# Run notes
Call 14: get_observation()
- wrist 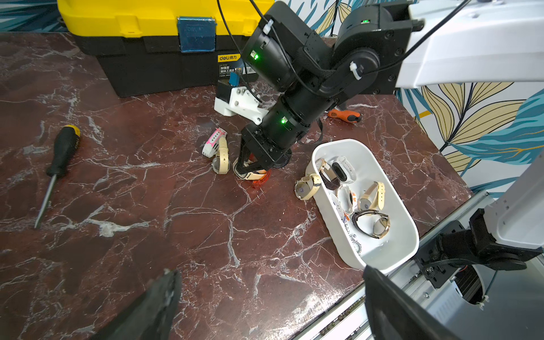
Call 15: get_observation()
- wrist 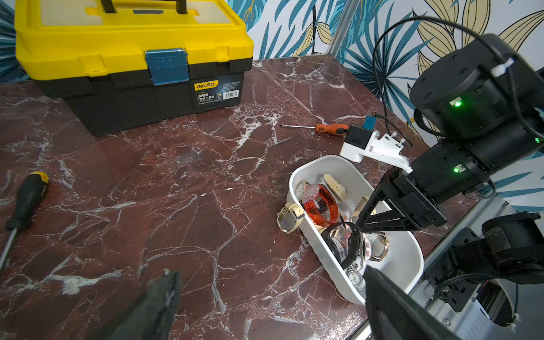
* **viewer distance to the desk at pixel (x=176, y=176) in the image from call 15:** 15 in
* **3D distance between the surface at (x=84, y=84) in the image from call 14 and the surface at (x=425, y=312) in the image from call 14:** 23 in
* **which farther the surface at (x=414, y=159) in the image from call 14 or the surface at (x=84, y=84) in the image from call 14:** the surface at (x=414, y=159) in the image from call 14
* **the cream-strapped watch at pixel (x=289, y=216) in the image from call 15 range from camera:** 13 in
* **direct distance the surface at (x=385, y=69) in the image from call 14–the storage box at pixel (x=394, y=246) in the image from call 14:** 14 in
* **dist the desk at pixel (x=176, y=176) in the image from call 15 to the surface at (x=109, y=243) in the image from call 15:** 5 in
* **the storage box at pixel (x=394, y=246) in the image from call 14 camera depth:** 15 in
